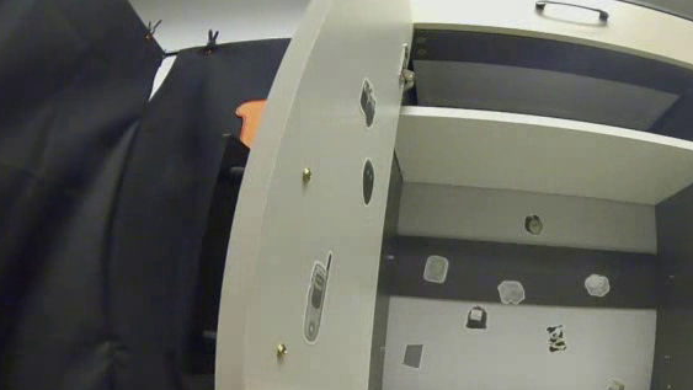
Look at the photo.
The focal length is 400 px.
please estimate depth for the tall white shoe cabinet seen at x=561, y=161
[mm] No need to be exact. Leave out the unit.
521
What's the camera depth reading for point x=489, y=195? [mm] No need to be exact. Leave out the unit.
665
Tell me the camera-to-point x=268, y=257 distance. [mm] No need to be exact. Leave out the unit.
163
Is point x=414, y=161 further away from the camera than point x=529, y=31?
Yes
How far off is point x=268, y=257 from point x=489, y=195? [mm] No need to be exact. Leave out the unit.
577
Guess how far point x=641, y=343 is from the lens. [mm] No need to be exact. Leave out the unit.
510
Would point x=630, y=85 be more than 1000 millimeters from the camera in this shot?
No
